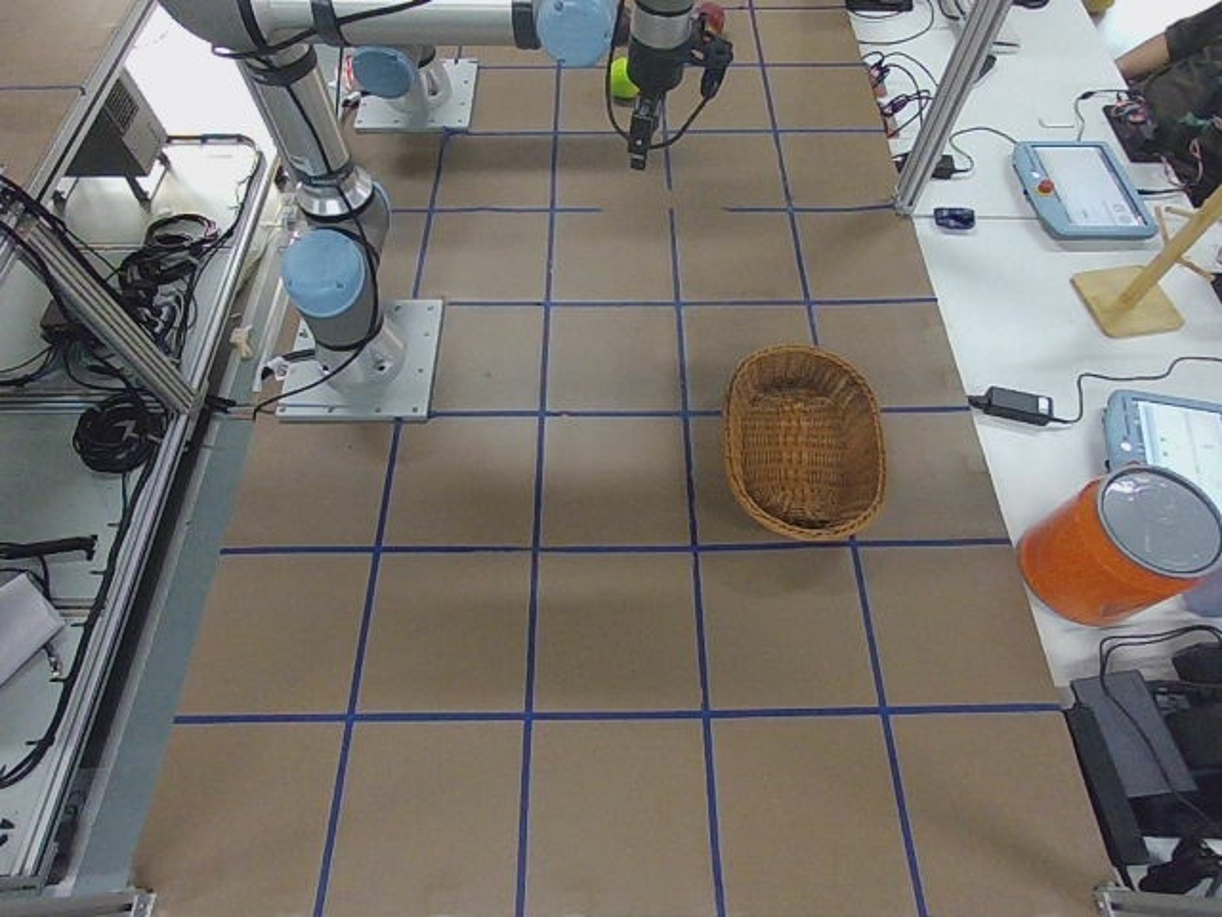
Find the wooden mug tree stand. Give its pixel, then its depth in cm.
(1127, 302), 137.0 cm
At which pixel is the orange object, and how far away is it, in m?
(1125, 543), 0.919 m
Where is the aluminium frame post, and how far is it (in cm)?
(974, 46), 110.8 cm
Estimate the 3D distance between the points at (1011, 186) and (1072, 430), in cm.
63.2
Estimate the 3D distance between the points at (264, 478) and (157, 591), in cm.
105.1
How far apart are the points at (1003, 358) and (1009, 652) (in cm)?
60.5
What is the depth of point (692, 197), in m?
1.440
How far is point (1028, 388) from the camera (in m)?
1.297
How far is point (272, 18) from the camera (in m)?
0.695
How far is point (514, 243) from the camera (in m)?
1.382
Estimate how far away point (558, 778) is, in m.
0.911
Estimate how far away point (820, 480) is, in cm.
109.8
